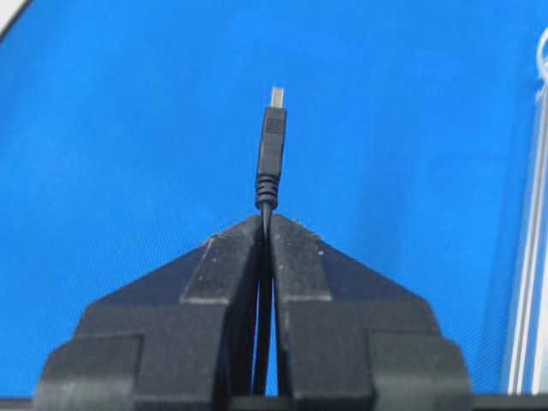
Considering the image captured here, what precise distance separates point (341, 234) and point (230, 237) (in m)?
0.126

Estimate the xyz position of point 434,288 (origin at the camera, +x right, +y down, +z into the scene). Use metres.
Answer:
(0.070, 0.032, 0.236)

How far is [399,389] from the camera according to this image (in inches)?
2.57

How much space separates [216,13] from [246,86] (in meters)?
0.052

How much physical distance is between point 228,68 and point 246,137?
4.3 cm

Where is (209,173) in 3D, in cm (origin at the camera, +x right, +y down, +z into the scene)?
(-2.8, -1.8, 25.6)

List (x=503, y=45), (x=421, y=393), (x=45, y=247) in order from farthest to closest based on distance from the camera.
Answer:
(x=503, y=45) → (x=45, y=247) → (x=421, y=393)

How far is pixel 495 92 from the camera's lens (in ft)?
0.936

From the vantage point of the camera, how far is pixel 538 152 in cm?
26.0

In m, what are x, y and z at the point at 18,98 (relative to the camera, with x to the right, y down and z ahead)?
(-0.122, -0.055, 0.269)

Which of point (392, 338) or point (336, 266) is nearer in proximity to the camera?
point (392, 338)

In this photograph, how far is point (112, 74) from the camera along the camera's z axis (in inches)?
10.97

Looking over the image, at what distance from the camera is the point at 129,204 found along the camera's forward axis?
9.71 inches

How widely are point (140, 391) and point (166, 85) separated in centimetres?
23.3

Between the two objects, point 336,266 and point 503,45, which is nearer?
point 336,266

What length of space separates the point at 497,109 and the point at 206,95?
14.6cm

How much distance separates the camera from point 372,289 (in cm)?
8.9

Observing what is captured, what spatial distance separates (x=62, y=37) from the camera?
0.288 m

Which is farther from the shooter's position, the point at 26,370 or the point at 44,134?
the point at 44,134

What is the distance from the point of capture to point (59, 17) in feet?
0.964

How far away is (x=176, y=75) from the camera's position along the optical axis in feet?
0.918

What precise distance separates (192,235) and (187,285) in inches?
5.99

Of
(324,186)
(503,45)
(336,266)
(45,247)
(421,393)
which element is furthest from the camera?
(503,45)
